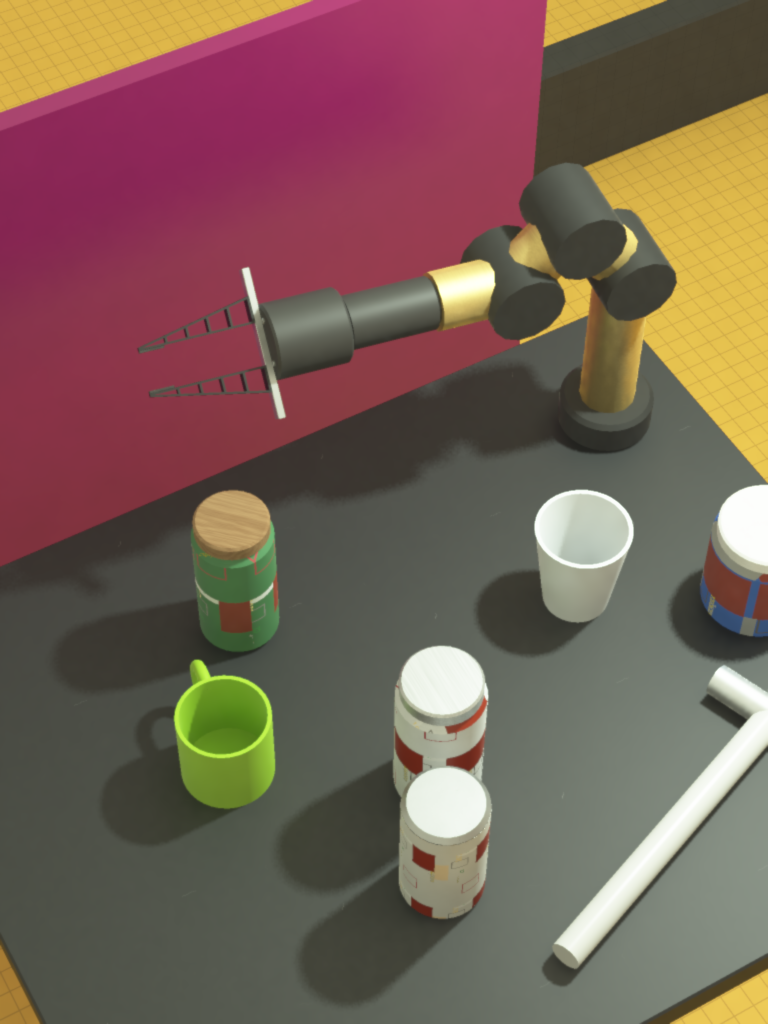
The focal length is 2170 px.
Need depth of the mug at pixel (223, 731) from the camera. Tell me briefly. Approximately 1.75 m.
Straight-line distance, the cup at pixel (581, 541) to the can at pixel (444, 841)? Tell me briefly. Somewhere around 0.36 m.
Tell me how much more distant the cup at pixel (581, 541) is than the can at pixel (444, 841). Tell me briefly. Around 0.27 m, I think.
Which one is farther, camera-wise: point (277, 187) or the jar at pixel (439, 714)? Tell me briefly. Probably point (277, 187).
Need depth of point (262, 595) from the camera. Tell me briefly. Point (262, 595) sits about 1.74 m away.
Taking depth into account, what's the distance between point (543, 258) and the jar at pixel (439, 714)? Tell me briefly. About 0.38 m apart.
